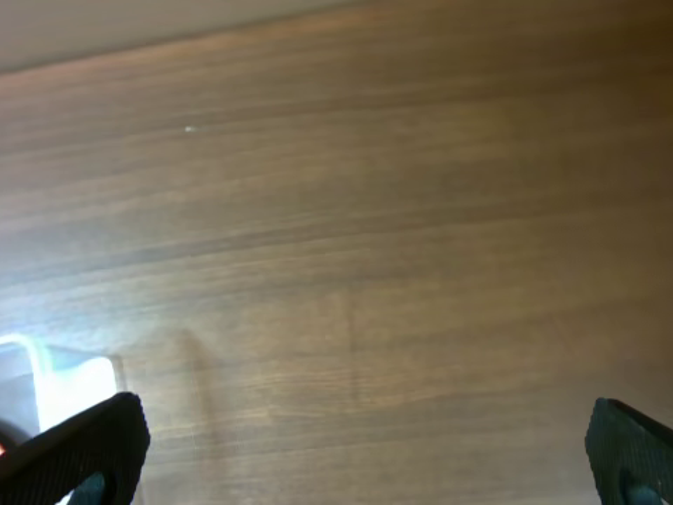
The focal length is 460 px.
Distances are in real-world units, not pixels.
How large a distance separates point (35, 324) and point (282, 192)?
0.818 ft

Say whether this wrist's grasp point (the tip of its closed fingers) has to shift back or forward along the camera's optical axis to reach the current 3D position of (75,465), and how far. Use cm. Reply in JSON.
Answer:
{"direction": "back", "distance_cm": 1.9}

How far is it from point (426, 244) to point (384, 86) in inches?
6.49

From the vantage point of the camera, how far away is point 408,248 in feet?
1.299

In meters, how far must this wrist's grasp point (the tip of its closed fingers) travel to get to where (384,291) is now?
0.297

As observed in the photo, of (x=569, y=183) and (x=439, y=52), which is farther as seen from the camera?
(x=439, y=52)

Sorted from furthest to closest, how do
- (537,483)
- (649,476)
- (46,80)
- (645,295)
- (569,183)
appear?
(46,80) > (569,183) > (645,295) > (537,483) > (649,476)

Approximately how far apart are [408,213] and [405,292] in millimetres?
71

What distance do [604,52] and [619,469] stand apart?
463 mm

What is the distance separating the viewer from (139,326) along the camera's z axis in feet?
1.342

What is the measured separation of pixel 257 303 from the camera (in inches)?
15.77

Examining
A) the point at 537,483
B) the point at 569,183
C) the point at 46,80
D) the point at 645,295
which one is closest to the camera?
the point at 537,483

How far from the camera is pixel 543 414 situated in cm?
34.8

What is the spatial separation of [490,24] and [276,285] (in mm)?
332

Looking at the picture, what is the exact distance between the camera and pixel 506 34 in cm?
43.9

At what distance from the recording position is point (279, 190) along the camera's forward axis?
426 millimetres

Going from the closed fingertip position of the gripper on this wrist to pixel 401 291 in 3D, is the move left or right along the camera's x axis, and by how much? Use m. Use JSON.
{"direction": "right", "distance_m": 0.050}

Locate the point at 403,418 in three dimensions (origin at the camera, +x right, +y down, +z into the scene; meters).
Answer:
(0.054, 0.133, 0.361)

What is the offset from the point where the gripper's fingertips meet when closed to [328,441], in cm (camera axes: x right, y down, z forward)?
(-1.2, 11.6, 27.0)

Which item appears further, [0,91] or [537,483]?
[0,91]

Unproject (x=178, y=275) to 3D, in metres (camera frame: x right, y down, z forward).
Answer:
(-0.140, 0.021, 0.416)

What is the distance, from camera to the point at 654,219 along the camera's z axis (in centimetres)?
37.5

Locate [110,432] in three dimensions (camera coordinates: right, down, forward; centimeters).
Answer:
(-4.1, 3.3, 8.5)

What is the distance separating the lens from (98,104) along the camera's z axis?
0.474m

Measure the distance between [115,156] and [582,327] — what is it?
0.455 metres

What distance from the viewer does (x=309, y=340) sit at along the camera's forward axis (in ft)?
1.270

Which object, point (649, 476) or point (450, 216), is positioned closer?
point (649, 476)
